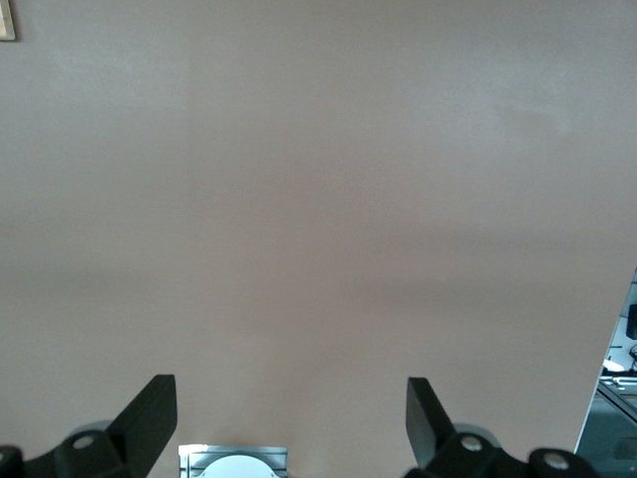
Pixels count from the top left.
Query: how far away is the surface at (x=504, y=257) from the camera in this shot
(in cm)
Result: 65.2 centimetres
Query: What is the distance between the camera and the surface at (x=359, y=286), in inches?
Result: 25.5 inches
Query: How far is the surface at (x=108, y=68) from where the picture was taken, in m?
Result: 0.535 metres
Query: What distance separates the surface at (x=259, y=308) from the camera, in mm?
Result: 646 millimetres
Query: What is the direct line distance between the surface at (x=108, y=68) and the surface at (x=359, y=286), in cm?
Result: 48.5 centimetres
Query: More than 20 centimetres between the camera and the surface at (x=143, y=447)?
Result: no
